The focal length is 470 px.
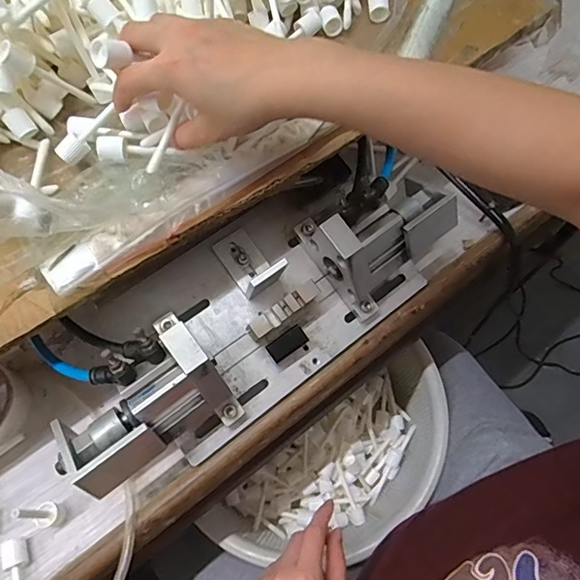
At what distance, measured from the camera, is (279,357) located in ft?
1.36

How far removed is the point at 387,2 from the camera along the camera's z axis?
0.44 meters

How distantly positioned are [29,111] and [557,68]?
64.8 centimetres

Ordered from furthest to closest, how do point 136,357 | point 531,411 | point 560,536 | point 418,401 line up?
point 531,411 → point 418,401 → point 136,357 → point 560,536

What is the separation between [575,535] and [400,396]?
467mm

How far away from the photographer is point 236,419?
0.40 meters

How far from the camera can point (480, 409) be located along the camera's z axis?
1.956 ft

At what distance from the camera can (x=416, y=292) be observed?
0.47 meters

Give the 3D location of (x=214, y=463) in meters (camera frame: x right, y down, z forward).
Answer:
(-0.066, 0.151, 0.409)

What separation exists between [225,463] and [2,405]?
0.22 meters

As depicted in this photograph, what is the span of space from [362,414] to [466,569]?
16.53 inches

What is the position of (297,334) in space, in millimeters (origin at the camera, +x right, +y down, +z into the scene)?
(7, 40, 420)

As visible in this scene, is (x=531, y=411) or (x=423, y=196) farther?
(x=531, y=411)

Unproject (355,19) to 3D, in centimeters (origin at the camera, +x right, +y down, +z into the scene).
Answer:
(6.3, -25.9, 44.9)

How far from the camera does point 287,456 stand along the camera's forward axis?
63.8cm

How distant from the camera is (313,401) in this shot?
45.2 cm

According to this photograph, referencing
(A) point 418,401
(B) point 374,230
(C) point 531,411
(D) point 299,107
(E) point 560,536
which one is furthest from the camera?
(C) point 531,411

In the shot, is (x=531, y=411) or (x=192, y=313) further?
(x=531, y=411)

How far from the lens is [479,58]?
42.5 cm

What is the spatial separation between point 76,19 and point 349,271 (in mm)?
307

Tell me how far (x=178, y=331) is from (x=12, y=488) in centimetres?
23.6

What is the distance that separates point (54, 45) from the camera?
0.38m

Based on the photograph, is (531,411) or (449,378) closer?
(449,378)
